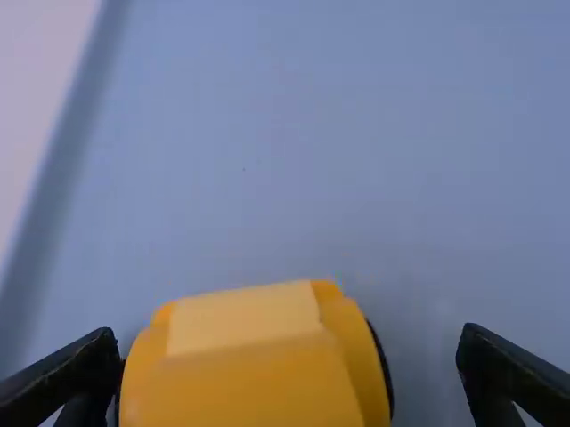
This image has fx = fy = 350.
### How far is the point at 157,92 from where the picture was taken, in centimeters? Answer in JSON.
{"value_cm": 15.2}

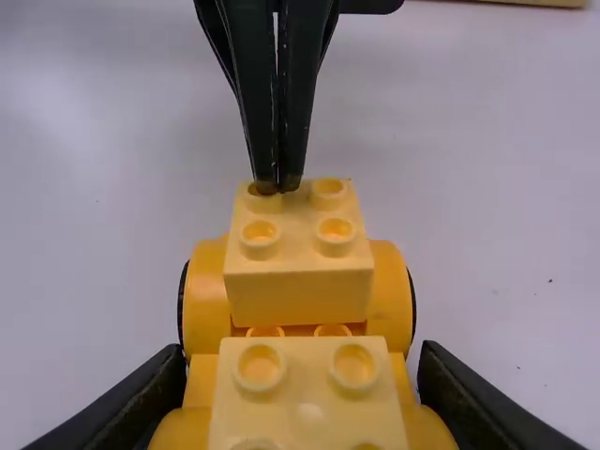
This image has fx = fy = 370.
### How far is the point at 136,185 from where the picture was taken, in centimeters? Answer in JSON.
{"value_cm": 15.8}

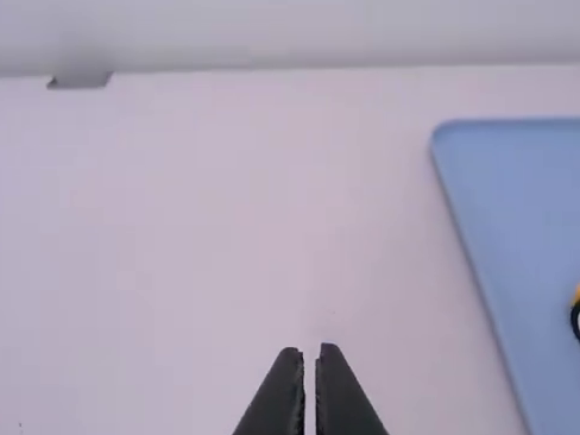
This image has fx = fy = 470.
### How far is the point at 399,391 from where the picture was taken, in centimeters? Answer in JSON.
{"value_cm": 24.9}

